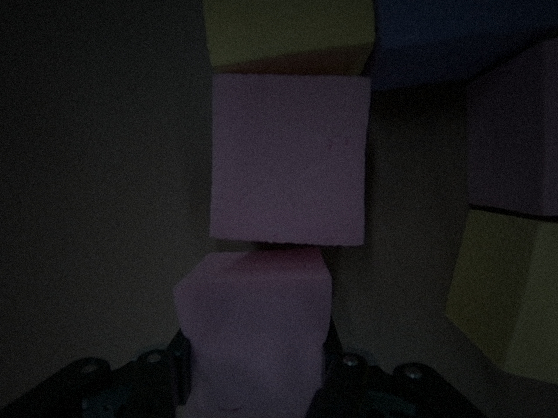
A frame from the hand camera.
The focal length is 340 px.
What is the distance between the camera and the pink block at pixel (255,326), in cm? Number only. 13
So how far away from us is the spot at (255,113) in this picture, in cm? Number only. 12
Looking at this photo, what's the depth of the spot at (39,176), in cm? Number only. 20
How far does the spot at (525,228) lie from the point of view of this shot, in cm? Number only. 13
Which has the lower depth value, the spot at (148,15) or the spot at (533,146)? spot at (533,146)
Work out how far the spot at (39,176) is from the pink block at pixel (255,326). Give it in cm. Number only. 17
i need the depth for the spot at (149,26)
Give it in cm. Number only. 19
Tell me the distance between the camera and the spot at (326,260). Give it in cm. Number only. 19
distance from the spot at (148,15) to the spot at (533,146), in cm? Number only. 20
